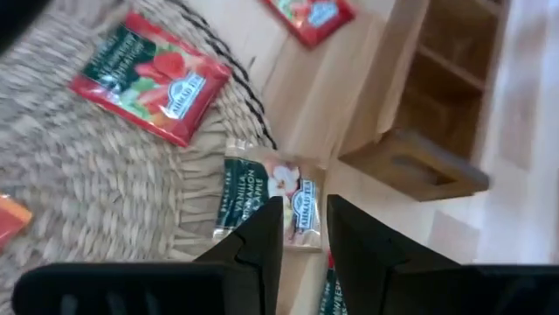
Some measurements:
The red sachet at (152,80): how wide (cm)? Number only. 7.4
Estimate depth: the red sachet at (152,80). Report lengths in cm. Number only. 17.8
